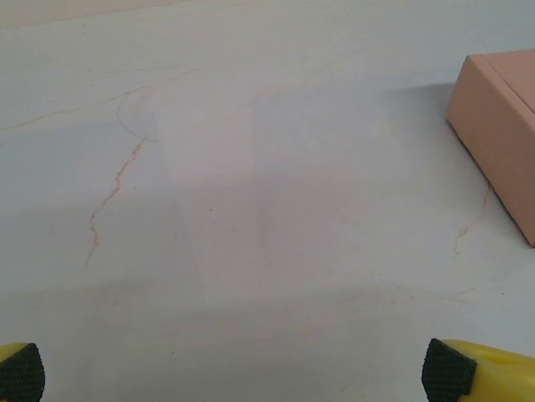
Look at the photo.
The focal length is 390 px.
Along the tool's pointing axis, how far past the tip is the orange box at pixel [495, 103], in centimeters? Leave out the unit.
13.0
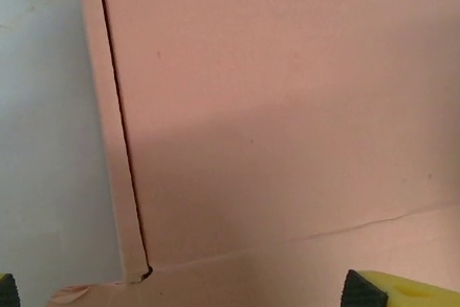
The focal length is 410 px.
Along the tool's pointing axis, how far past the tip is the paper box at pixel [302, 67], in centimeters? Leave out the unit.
4.8
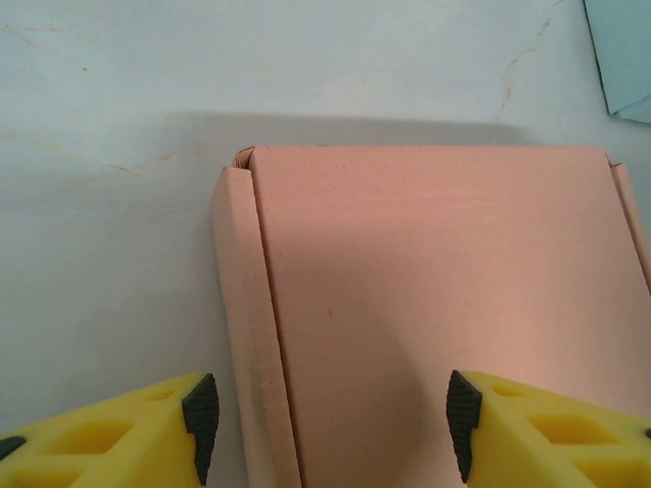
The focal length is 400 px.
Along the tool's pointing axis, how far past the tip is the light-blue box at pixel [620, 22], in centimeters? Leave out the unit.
18.7
